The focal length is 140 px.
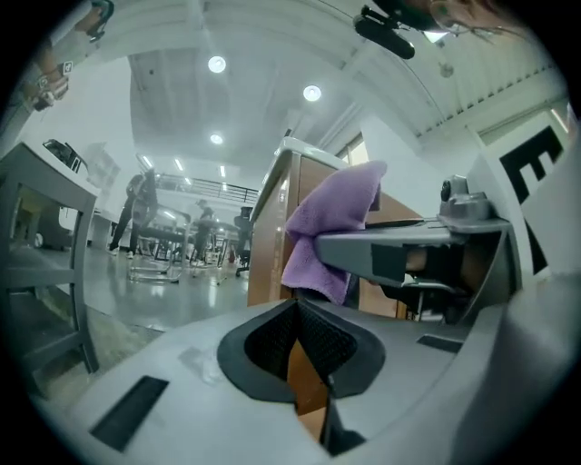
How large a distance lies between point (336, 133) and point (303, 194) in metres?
5.12

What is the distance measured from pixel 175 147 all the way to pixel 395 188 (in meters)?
7.36

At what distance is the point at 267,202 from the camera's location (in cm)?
27.3

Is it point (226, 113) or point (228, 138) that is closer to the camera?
point (226, 113)

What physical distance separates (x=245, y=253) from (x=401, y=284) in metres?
2.18

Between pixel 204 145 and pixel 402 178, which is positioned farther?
pixel 204 145

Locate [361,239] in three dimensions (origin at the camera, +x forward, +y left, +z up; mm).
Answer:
(81, -43, -5)

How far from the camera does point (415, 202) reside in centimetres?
191.2

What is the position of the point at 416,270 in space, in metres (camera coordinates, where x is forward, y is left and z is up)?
(0.065, -0.074, -0.023)

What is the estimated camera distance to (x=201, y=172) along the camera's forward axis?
508.3 centimetres

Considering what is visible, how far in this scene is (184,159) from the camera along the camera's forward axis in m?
4.45

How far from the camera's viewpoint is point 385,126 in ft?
7.80

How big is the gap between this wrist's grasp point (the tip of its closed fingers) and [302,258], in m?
0.03

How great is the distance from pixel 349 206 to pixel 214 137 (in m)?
6.25

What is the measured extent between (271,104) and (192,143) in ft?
11.23

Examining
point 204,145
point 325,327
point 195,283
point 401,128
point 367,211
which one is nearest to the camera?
point 325,327

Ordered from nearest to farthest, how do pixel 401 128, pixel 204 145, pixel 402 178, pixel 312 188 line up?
1. pixel 312 188
2. pixel 401 128
3. pixel 402 178
4. pixel 204 145

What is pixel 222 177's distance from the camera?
5.62 metres

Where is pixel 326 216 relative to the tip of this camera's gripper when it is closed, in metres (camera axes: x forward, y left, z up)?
(0.001, -0.019, 0.066)

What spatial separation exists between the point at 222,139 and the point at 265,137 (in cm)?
171.0

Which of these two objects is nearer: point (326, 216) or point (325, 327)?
point (325, 327)

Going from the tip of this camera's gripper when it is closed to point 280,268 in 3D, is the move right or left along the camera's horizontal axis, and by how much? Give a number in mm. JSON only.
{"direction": "left", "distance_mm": 21}

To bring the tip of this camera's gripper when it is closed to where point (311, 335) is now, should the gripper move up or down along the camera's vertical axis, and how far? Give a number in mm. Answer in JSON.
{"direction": "down", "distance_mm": 20}

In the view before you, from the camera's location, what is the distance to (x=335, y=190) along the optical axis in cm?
10.5

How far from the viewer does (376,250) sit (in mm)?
74

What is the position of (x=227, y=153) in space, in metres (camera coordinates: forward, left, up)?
(4.977, 2.749, 3.299)

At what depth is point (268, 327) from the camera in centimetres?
6.9
